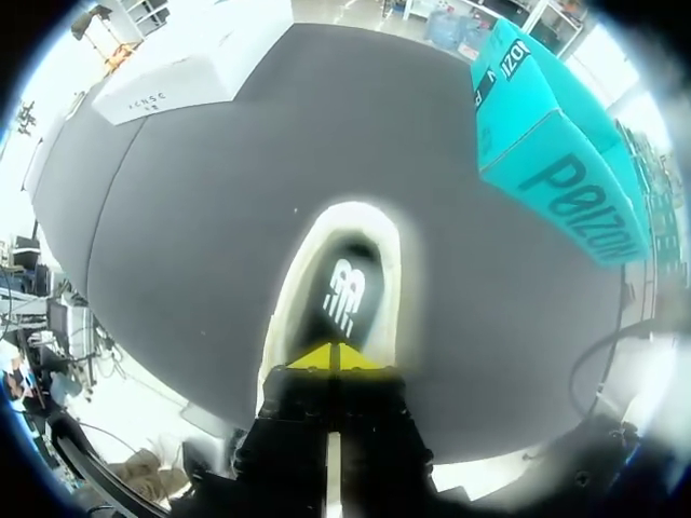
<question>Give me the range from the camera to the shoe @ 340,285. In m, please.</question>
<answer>0.179 m</answer>
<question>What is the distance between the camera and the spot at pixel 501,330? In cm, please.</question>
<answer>22.1 cm</answer>
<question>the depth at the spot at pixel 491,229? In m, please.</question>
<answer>0.233 m</answer>
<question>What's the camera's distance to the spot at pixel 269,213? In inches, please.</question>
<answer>9.2 in</answer>
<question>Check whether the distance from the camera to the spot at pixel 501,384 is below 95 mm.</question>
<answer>no</answer>
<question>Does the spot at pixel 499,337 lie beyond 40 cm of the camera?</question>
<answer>no</answer>
